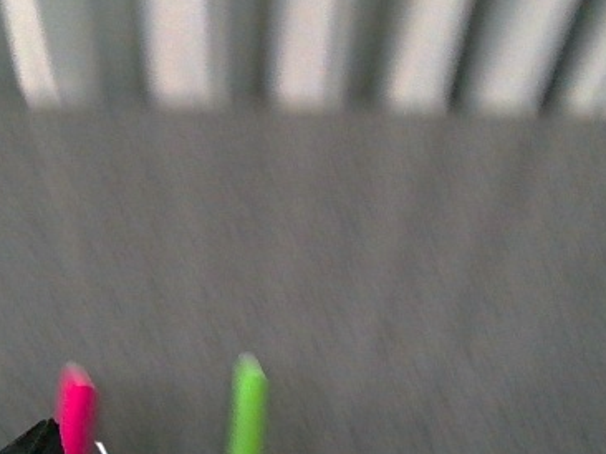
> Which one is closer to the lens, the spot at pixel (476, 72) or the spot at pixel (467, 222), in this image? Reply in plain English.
Pretty sure it's the spot at pixel (467, 222).
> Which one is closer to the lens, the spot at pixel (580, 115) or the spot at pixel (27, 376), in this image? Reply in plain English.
Pretty sure it's the spot at pixel (27, 376).
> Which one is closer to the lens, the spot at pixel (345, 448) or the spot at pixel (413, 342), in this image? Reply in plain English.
Pretty sure it's the spot at pixel (345, 448).
